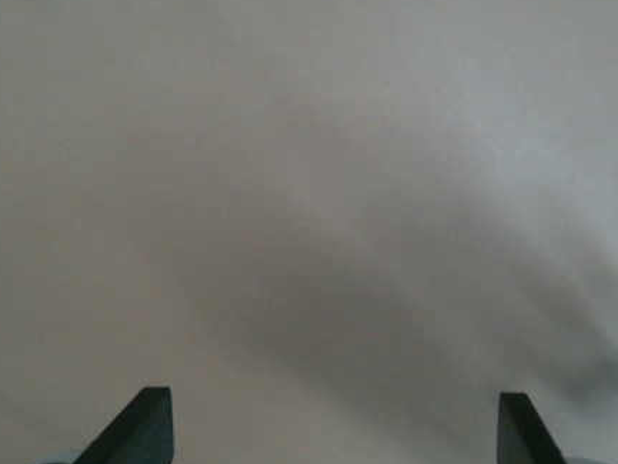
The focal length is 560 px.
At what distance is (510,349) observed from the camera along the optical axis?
1.747ft

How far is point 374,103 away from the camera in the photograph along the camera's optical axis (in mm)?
422

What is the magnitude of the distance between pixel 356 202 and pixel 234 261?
116 millimetres

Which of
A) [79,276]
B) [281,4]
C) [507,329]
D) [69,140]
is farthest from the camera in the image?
[507,329]

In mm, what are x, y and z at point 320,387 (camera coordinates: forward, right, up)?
(547, 12, -152)

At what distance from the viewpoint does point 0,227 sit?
46.3 cm

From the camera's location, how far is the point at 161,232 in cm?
46.8

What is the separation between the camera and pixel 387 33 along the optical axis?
39.8 centimetres

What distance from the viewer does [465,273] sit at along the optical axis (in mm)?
492

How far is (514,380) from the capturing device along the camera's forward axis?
551 millimetres

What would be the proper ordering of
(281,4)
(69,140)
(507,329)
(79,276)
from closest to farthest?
(281,4), (69,140), (79,276), (507,329)

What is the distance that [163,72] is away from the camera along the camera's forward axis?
410 mm

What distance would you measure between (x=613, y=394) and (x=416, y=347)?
23.4 cm

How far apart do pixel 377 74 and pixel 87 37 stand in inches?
8.12

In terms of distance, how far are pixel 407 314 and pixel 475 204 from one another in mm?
123

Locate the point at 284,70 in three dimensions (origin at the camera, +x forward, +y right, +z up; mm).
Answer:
(410, -17, 119)

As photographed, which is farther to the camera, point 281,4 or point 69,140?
point 69,140

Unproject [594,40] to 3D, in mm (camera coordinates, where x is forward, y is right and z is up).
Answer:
(400, 220, 148)

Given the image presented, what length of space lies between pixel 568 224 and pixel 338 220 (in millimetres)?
206

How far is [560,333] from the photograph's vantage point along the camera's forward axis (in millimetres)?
525

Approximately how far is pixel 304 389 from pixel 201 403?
9.9 centimetres

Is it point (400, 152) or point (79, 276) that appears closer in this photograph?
point (400, 152)

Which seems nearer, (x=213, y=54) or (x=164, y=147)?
(x=213, y=54)
